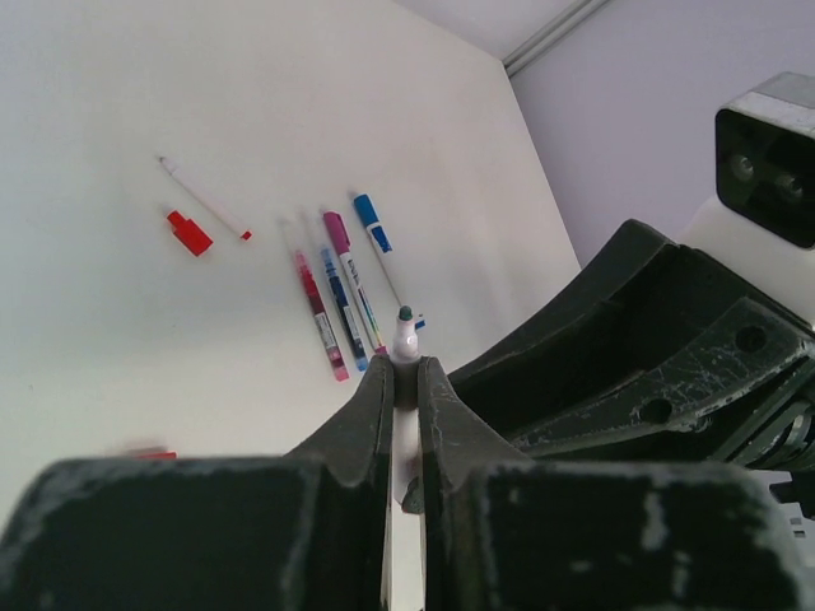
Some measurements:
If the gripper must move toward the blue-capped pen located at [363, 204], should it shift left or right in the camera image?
Left.
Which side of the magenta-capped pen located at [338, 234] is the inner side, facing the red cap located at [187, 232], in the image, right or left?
Left.
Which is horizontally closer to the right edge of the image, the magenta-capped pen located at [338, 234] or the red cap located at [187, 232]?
The magenta-capped pen.
